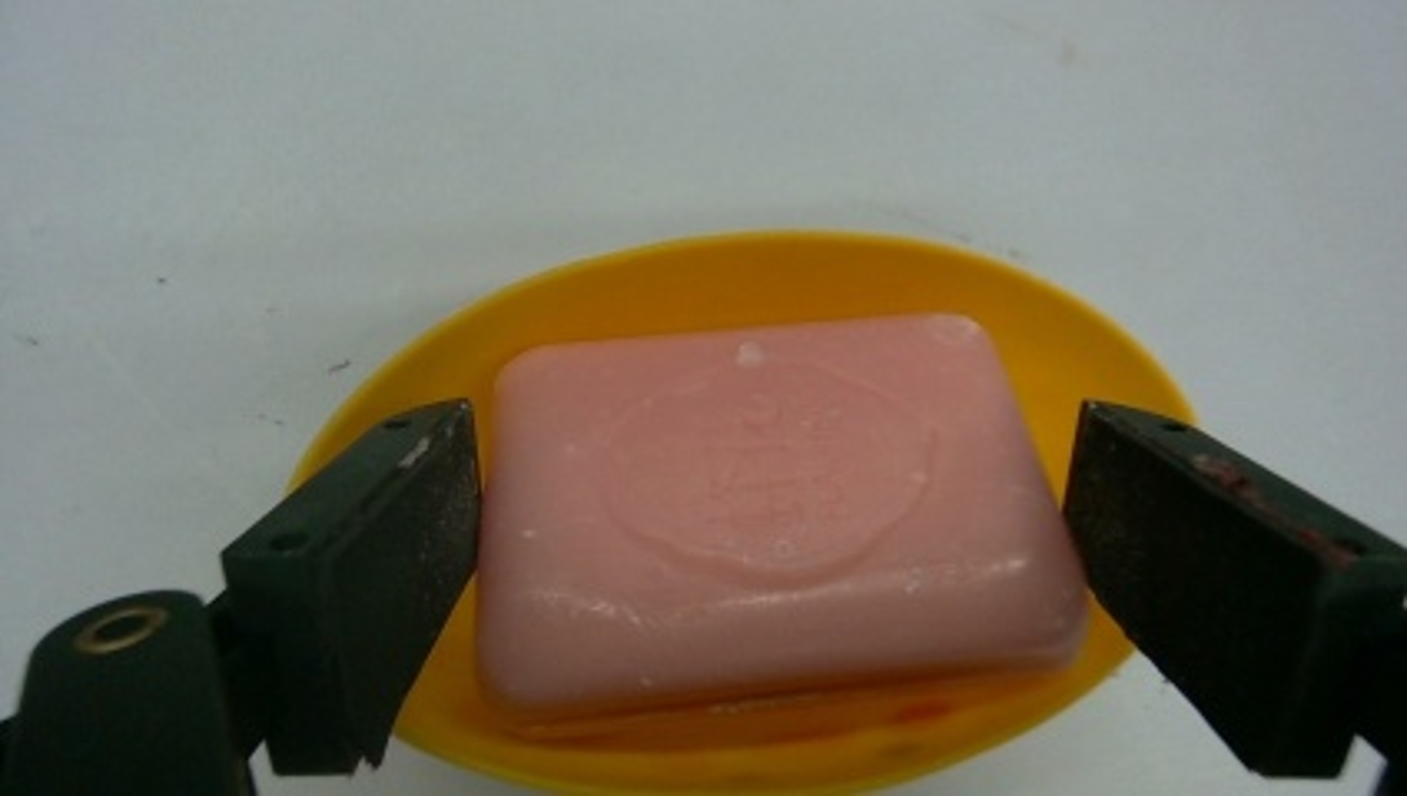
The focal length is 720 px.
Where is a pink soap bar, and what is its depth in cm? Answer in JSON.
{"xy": [774, 529], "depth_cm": 9.6}
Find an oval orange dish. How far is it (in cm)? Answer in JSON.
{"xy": [847, 741], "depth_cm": 9.5}
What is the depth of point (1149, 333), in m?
0.178
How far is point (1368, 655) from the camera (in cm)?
6.0
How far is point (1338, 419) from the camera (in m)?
0.176
